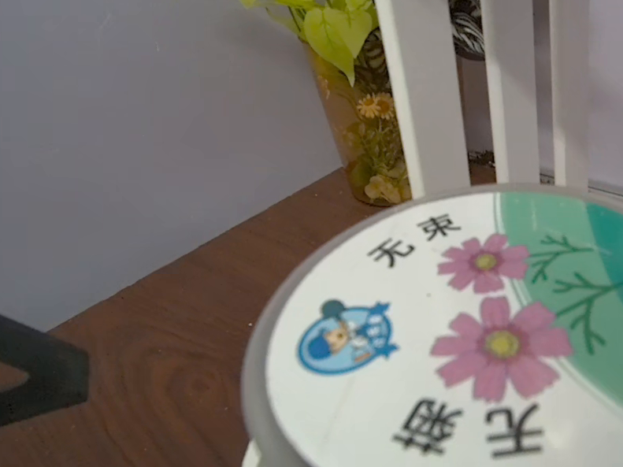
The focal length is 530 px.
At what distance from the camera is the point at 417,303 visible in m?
0.104

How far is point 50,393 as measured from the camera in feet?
0.664

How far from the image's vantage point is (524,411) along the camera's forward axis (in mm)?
76

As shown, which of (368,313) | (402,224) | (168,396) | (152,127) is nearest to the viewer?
(368,313)

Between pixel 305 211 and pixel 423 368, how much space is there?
0.599m

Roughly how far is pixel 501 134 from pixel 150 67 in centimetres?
49.4

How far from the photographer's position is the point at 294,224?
663 millimetres

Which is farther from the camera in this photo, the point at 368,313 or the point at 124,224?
the point at 124,224

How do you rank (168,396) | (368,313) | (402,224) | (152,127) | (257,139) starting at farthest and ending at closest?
(257,139) → (152,127) → (168,396) → (402,224) → (368,313)

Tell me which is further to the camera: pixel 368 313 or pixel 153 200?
pixel 153 200

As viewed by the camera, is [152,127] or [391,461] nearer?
[391,461]

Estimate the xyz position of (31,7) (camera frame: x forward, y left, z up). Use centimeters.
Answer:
(55.7, 21.9, 17.6)

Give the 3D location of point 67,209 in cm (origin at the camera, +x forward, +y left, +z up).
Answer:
(60.6, 21.6, 1.9)

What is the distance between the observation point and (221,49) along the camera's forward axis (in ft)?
2.084

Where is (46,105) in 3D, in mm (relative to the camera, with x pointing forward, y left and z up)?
(579, 220, 103)

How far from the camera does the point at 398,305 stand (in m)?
0.105

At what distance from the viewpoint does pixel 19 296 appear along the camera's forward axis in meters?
0.608

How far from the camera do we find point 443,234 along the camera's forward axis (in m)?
0.118

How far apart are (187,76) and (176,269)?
192mm

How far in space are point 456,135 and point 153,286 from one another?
0.524 m

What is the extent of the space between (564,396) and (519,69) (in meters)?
0.125

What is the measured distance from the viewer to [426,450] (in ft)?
0.254

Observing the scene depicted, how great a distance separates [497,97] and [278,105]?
0.526 m
